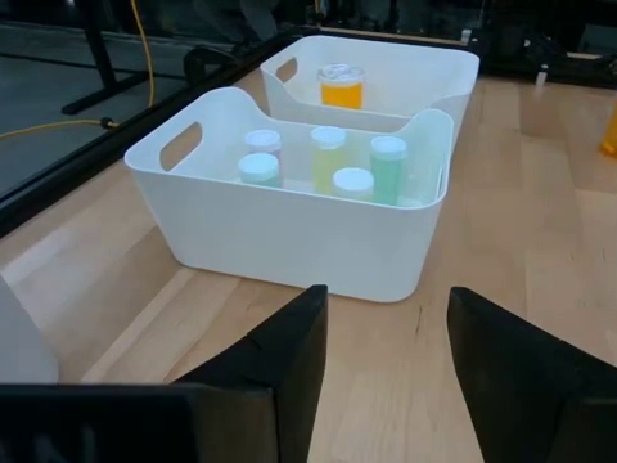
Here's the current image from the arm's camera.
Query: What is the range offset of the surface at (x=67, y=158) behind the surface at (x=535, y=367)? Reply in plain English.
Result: Relative to the surface at (x=535, y=367), the surface at (x=67, y=158) is further back by 32 cm.
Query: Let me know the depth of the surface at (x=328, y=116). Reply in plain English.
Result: The camera depth at the surface at (x=328, y=116) is 37 cm.
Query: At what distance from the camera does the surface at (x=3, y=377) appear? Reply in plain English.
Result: From the viewpoint of this photo, the surface at (x=3, y=377) is 19 cm away.
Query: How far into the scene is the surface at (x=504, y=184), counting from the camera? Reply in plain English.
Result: The depth of the surface at (x=504, y=184) is 37 cm.
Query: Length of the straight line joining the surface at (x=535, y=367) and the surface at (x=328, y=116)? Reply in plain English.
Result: The surface at (x=535, y=367) and the surface at (x=328, y=116) are 33 cm apart.
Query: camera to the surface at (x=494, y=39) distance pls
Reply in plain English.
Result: From where the picture was taken, the surface at (x=494, y=39) is about 59 cm away.
